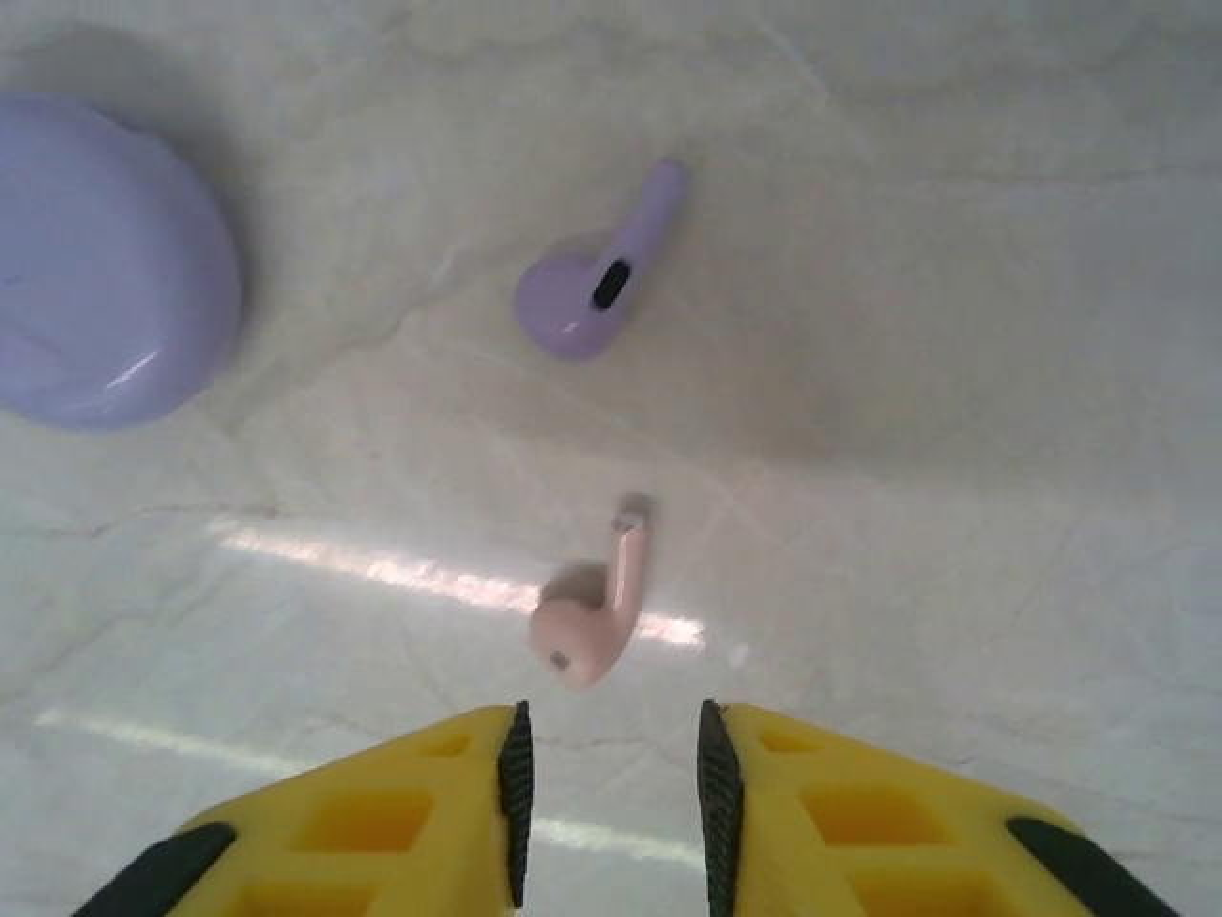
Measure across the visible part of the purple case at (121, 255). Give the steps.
Physical span ≈ 4.4 cm
Opposite edges: (121, 125), (121, 426)
Span in the image = 426 − 125 = 301 px
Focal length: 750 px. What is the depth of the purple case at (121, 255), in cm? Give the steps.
Depth = focal length × physical span ÷ span in the image = 750 × 4.4 ÷ 301 = 11.0 cm
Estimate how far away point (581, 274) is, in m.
0.108
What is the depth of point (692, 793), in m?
0.149
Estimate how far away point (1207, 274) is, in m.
0.108
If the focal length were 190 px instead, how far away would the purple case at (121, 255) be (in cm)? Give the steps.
Depth = focal length × physical span ÷ span in the image = 190 × 4.4 ÷ 301 = 2.8 cm
